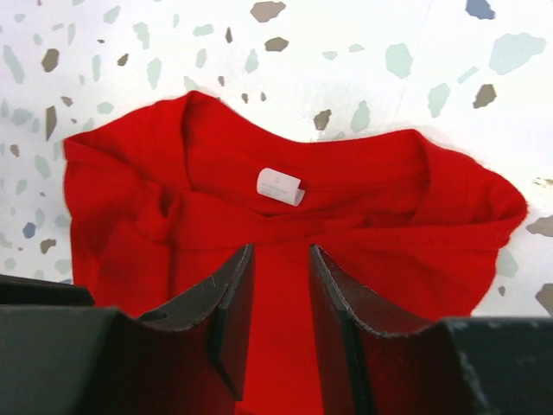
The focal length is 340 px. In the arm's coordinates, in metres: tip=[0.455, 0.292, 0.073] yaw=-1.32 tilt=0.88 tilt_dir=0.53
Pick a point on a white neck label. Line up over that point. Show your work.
White neck label: pixel (279, 186)
Spot straight below the gripper: (305, 241)
Gap right in the image ≈ -0.013 m
Gap up in the image ≈ 0.031 m
Image right, in the arm's axes = (cos(yaw), sin(yaw)) = (cos(-1.32), sin(-1.32)) = (0.248, -0.969)
Image up, in the arm's axes = (-sin(yaw), cos(yaw)) = (0.969, 0.248)
Move = gap right × image right + gap up × image up = -0.013 × (0.248, -0.969) + 0.031 × (0.969, 0.248) = (0.027, 0.020) m
New position = tip + move = (0.455, 0.292) + (0.027, 0.020) = (0.482, 0.312) m
Length of the move = √(0.027² + 0.020²) = 0.034 m
Lined up before the move (within 0.02 m)? 0.034 ≥ 0.02, so no
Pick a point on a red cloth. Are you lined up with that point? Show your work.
Red cloth: pixel (413, 218)
Spot straight below the gripper: (305, 241)
Gap right in the image ≈ 0.056 m
Gap up in the image ≈ 0.014 m
Image right, in the arm's axes = (cos(yaw), sin(yaw)) = (cos(-1.32), sin(-1.32)) = (0.248, -0.969)
Image up, in the arm's axes = (-sin(yaw), cos(yaw)) = (0.969, 0.248)
Move = gap right × image right + gap up × image up = 0.056 × (0.248, -0.969) + 0.014 × (0.969, 0.248) = (0.027, -0.051) m
New position = tip + move = (0.455, 0.292) + (0.027, -0.051) = (0.482, 0.241) m
Length of the move = √(0.027² + (-0.051)²) = 0.058 m
Lined up (within 0.02 m)? 0.058 ≥ 0.02, so no
